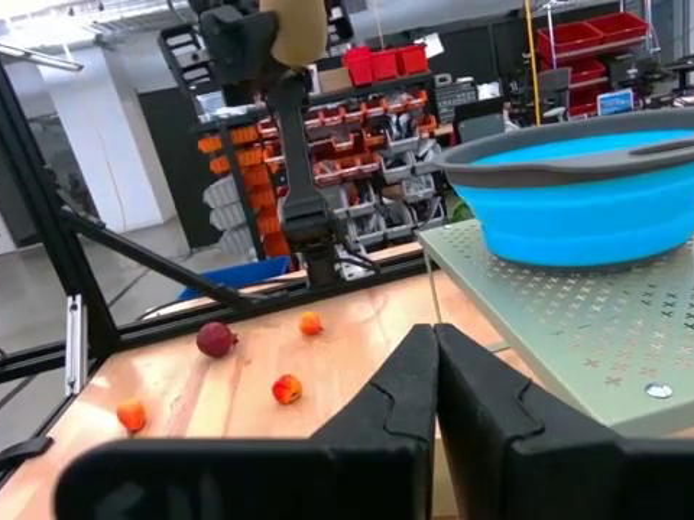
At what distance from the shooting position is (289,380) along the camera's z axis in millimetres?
516

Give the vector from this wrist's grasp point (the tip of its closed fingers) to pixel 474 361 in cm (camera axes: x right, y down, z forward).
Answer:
(0.3, -0.1, -2.6)

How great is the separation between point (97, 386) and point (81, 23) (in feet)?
17.446

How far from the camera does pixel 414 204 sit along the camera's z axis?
243.2 centimetres

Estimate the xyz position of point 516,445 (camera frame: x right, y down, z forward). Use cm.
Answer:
(2.1, 2.2, 5.5)

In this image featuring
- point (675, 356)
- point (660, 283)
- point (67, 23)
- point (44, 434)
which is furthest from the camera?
point (67, 23)

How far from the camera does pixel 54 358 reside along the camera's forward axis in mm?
773

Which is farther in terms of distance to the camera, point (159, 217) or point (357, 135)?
point (159, 217)

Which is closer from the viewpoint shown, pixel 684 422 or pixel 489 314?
pixel 684 422

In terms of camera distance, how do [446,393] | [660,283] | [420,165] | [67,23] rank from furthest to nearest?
[67,23]
[420,165]
[660,283]
[446,393]

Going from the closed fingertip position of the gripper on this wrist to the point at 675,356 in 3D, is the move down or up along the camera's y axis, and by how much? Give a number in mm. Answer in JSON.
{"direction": "down", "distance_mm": 22}

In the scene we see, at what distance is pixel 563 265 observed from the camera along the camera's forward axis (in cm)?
28.2

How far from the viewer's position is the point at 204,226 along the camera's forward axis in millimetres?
4562

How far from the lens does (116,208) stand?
541.8cm

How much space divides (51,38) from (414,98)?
14.107 ft

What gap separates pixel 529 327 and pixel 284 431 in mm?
305

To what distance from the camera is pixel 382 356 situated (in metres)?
0.561

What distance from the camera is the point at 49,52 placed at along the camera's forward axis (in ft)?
16.352

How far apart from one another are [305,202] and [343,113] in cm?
170.7

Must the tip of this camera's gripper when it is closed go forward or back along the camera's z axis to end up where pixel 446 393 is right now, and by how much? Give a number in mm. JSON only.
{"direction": "back", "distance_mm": 23}

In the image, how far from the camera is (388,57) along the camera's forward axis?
7.298ft

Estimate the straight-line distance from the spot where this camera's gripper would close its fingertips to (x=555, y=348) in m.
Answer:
0.139

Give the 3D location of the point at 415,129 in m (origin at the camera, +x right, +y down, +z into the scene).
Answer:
(0.350, -0.659, 2.344)

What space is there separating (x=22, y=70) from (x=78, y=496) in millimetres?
6352

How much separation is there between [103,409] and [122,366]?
12.0 centimetres

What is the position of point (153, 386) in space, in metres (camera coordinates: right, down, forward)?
(-0.250, 0.165, 0.630)

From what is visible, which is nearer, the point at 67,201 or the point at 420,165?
the point at 67,201
